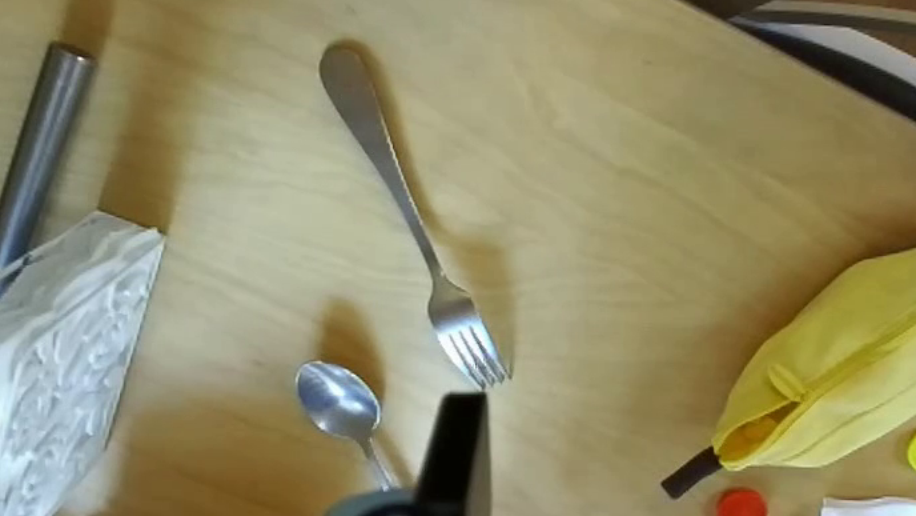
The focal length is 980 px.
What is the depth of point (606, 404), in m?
0.59
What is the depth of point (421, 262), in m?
0.56
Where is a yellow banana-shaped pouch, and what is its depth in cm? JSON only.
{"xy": [875, 354], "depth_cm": 53.4}
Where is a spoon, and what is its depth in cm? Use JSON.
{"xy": [338, 400], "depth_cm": 57.0}
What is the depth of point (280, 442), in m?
0.60
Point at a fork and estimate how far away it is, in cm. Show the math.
Position in the image: (401, 208)
Endpoints: (331, 45), (487, 389)
Size in pixels = √((487 − 331)² + (389 − 45)²) = 378 px
Physical size ≈ 21.3 cm
Depth = focal length × physical size ÷ size in pixels = 980 × 21.3 ÷ 378 = 55.2 cm
